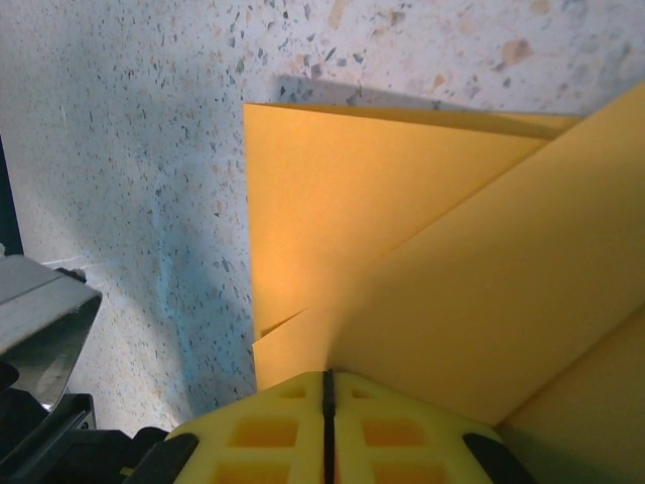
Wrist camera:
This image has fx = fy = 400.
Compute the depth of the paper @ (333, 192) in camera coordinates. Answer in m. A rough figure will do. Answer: Estimated at 0.08 metres.
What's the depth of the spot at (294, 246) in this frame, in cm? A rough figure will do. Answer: Its depth is about 9 centimetres.
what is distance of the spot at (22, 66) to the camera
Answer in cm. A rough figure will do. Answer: I'd estimate 31 centimetres.
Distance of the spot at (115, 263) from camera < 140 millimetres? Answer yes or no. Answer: no
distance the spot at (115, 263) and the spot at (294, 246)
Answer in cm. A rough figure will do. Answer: Close to 17 centimetres.
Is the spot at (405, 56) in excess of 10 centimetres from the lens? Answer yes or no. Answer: no
